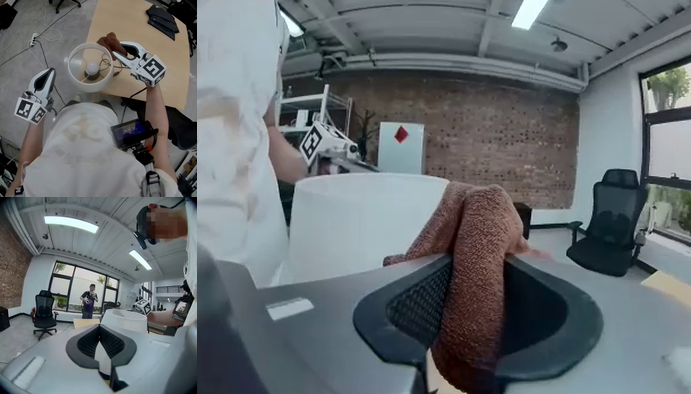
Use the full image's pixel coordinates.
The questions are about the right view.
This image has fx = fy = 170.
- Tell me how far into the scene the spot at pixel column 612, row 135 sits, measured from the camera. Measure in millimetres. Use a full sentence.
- The spot at pixel column 612, row 135 sits 1611 mm from the camera.
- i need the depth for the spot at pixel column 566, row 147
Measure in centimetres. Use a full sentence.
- From where the picture was taken, the spot at pixel column 566, row 147 is about 239.4 cm away.
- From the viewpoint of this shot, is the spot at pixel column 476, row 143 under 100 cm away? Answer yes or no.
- no
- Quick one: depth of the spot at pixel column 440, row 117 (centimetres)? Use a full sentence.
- The estimated depth of the spot at pixel column 440, row 117 from the camera is 245.2 cm.
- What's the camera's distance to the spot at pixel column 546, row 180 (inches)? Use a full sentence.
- The distance between the lens and the spot at pixel column 546, row 180 is 100.2 in.
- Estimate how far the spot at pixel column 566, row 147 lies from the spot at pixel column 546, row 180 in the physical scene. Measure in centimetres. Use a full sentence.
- The actual distance between the spot at pixel column 546, row 180 and the spot at pixel column 566, row 147 is close to 71.4 cm.
